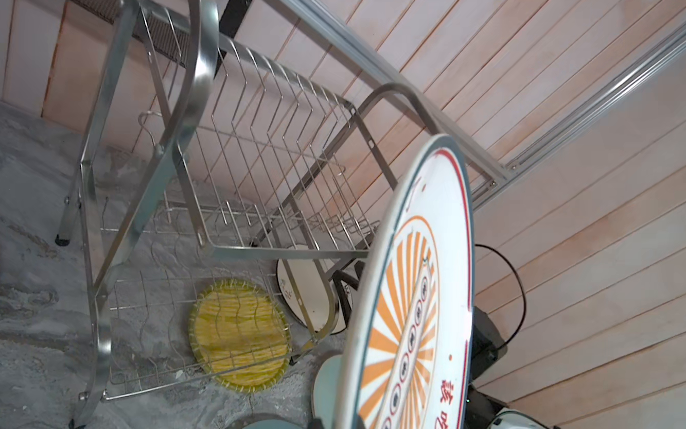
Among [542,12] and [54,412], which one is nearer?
[54,412]

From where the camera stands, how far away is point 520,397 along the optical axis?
0.759m

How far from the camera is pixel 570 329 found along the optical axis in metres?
0.735

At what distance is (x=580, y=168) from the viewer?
2.688 ft

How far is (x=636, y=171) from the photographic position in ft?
2.432

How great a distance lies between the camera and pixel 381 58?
62.3cm

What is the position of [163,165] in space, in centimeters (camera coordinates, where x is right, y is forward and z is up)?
(-12.6, 24.1, 3.1)

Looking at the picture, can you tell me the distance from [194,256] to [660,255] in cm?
86.5

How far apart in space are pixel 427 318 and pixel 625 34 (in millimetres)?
858

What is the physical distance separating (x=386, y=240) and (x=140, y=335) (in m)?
0.488

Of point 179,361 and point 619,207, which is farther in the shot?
point 619,207

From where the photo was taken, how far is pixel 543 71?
75.8cm

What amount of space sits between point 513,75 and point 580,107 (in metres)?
0.211

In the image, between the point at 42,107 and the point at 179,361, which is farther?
the point at 42,107

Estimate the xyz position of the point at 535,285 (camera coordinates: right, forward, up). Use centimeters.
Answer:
(44.8, 81.2, -15.7)

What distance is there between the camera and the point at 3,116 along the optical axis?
0.514 meters

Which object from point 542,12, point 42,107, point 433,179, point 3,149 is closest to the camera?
point 433,179

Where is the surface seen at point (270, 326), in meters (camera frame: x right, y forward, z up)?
(-0.126, 0.587, -0.184)

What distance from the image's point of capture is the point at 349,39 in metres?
0.582

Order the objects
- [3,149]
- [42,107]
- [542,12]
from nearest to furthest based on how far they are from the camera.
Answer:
[3,149]
[42,107]
[542,12]

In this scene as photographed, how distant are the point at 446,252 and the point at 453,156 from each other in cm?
5.3

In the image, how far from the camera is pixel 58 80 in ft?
1.801

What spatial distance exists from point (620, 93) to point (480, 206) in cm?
36.7
